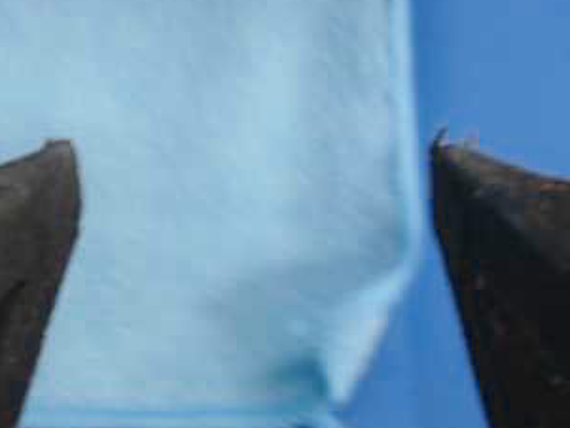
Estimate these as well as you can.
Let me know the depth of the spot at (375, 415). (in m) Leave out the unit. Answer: 0.242
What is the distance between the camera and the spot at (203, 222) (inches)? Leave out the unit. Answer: 9.4
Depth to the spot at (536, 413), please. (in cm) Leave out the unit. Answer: 13.4
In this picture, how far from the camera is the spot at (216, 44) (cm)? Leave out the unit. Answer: 24.4
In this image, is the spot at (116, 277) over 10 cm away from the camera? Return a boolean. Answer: true
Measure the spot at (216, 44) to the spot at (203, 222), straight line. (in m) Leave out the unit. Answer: 0.036
